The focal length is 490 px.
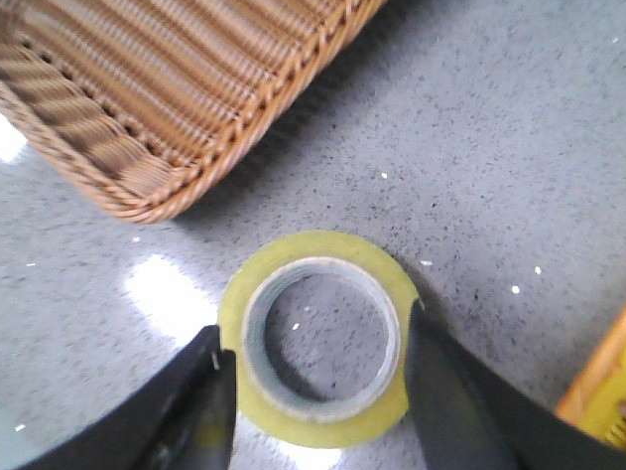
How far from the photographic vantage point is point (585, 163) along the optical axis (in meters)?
0.304

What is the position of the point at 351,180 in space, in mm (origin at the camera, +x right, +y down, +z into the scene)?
(25, -35, 313)

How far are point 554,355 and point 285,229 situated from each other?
0.568 ft

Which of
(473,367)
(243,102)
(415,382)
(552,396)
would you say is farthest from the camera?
(243,102)

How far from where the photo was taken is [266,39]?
32.0cm

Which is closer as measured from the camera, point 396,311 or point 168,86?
point 396,311

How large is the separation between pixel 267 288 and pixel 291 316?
0.146 feet

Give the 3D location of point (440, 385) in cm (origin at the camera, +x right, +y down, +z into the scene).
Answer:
(2.3, 2.7, 9.1)

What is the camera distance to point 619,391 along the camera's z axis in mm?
244

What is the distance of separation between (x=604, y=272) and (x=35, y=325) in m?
0.349

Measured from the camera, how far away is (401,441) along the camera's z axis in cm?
28.3

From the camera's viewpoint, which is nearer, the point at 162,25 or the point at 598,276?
the point at 598,276

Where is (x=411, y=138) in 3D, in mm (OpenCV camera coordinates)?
(64, -62, 316)

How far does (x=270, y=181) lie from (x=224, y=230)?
0.043 m

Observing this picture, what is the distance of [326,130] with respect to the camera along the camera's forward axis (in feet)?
1.052

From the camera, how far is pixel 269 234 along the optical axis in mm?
311

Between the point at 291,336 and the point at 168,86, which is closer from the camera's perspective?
the point at 291,336

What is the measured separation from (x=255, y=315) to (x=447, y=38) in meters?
0.221

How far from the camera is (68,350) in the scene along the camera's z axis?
30.7 centimetres

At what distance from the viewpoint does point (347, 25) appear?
0.259m

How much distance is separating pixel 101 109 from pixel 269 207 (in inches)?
4.86

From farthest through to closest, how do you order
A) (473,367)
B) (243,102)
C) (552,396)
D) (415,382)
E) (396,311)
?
(243,102)
(552,396)
(396,311)
(415,382)
(473,367)

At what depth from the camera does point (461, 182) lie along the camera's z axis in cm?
30.8
